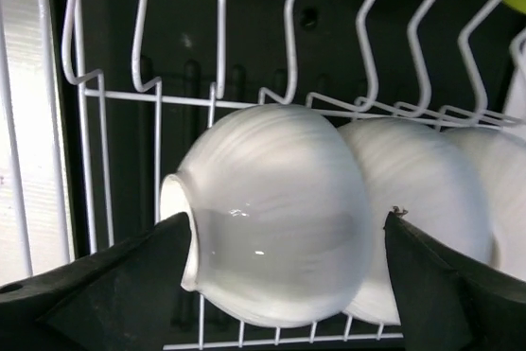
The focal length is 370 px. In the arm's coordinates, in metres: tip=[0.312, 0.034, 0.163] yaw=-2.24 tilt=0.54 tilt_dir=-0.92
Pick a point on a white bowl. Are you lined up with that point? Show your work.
White bowl: at (269, 185)
Going straight down, the gripper lands at: (285, 220)
Offset right in the picture ~ -0.006 m
Offset up in the picture ~ 0.013 m
Picture right, in the arm's axes = (cos(yaw), sin(yaw)) = (cos(-2.24), sin(-2.24)) = (-0.620, -0.784)
Picture up, in the arm's axes = (-sin(yaw), cos(yaw)) = (0.784, -0.620)
Move = offset right * picture right + offset up * picture up = -0.006 * (-0.620, -0.784) + 0.013 * (0.784, -0.620) = (0.014, -0.003) m
New position = tip + move = (0.312, 0.034) + (0.014, -0.003) = (0.326, 0.031) m
Length of the move = sqrt(0.014**2 + (-0.003)**2) = 0.014 m
Lined up (within 0.02 m)? 0.014 < 0.02, so yes
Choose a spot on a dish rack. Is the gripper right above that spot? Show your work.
Dish rack: at (88, 81)
Going straight down, the gripper lands at: (285, 220)
Offset right in the picture ~ -0.104 m
Offset up in the picture ~ 0.048 m
Picture right, in the arm's axes = (cos(yaw), sin(yaw)) = (cos(-2.24), sin(-2.24)) = (-0.620, -0.784)
Picture up, in the arm's axes = (-sin(yaw), cos(yaw)) = (0.784, -0.620)
Move = offset right * picture right + offset up * picture up = -0.104 * (-0.620, -0.784) + 0.048 * (0.784, -0.620) = (0.102, 0.052) m
New position = tip + move = (0.312, 0.034) + (0.102, 0.052) = (0.414, 0.086) m
Length of the move = sqrt(0.102**2 + 0.052**2) = 0.114 m
Lined up (within 0.02 m)? 0.114 >= 0.02, so no
